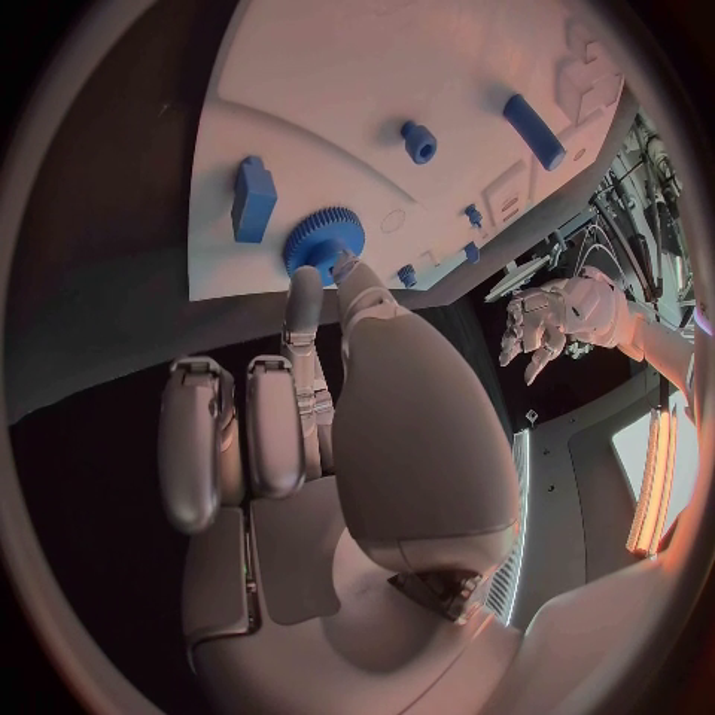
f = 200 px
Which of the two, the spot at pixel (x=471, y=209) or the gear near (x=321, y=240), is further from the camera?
The spot at pixel (x=471, y=209).
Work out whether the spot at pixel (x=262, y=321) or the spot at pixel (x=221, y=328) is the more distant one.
The spot at pixel (x=262, y=321).
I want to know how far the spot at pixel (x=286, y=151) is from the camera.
6.7 cm.
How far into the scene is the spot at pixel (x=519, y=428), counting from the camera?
227.8 cm.
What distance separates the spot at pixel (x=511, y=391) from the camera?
234.4 cm.
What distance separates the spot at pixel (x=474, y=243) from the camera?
25.5 cm.
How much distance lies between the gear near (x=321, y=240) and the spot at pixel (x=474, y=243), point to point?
26.1 cm.
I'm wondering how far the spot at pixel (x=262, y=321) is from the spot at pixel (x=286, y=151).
16.8 cm.
